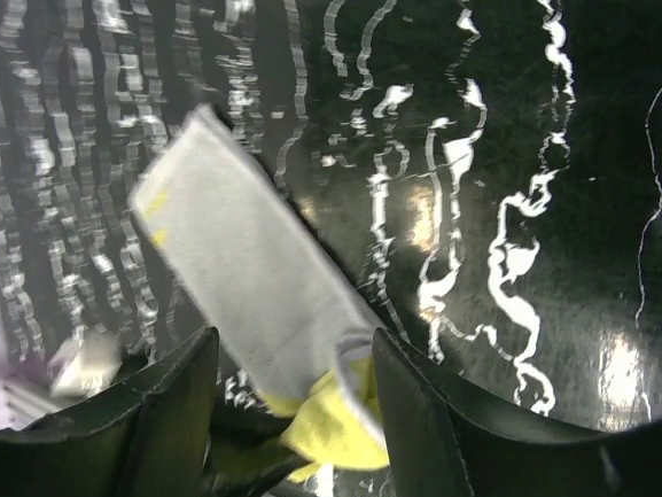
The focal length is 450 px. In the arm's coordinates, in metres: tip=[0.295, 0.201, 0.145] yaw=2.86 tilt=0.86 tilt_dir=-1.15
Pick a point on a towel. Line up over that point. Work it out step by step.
Towel: pixel (290, 318)
Spot straight below the gripper: (438, 266)
Error right in the picture: about -0.106 m
Error up in the picture: about -0.051 m
Picture right, in the arm's axes = (cos(yaw), sin(yaw)) = (cos(2.86), sin(2.86)) = (-0.961, 0.278)
Picture up, in the arm's axes = (-sin(yaw), cos(yaw)) = (-0.278, -0.961)
Move = error right * picture right + error up * picture up = -0.106 * (-0.961, 0.278) + (-0.051) * (-0.278, -0.961) = (0.116, 0.020) m
Target = tip + move = (0.295, 0.201) + (0.116, 0.020) = (0.411, 0.221) m
Distance to move = sqrt(0.116^2 + 0.020^2) = 0.118 m
Lined up to begin with (within 0.02 m)? 0.118 >= 0.02, so no
